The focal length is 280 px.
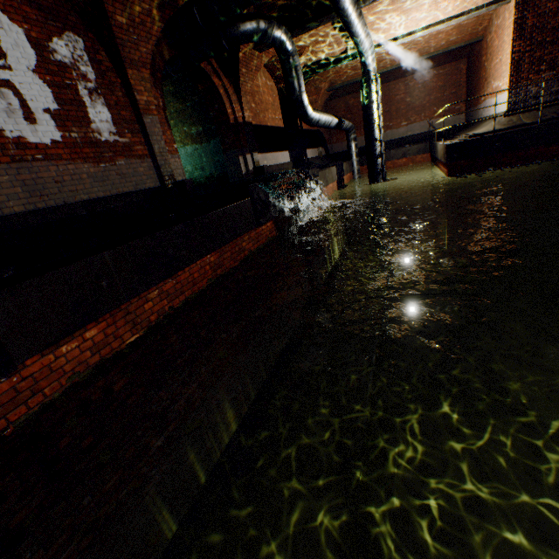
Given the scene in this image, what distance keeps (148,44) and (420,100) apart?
2022cm

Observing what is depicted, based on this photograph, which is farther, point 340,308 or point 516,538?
point 340,308

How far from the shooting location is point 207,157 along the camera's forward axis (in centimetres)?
1174

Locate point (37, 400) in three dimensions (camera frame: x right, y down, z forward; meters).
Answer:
(-2.42, 1.21, 2.79)

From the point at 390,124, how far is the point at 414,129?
68.8 inches

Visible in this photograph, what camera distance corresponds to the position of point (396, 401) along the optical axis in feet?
22.1

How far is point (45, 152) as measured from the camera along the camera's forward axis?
486 cm

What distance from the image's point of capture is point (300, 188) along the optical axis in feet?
30.9

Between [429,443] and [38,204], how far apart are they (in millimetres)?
8642

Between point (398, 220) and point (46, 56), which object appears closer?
point (46, 56)

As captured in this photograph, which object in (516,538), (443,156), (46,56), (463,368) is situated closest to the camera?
(516,538)

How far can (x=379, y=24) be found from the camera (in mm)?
10680

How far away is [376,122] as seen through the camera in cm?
1308

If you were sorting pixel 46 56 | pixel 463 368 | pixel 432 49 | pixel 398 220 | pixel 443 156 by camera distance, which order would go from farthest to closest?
1. pixel 398 220
2. pixel 432 49
3. pixel 443 156
4. pixel 463 368
5. pixel 46 56

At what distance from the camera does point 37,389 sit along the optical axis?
2.80 meters

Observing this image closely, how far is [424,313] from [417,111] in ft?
57.1

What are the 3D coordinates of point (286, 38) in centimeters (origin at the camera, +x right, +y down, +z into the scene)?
(21, -696, 809)

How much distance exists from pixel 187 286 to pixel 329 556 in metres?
4.75

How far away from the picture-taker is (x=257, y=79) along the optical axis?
11.9 meters

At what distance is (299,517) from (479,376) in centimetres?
546

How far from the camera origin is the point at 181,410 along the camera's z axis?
4484 mm

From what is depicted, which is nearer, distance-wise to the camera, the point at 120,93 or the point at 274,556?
the point at 274,556

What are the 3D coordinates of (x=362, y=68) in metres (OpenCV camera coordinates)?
(3.68, -9.40, 12.46)
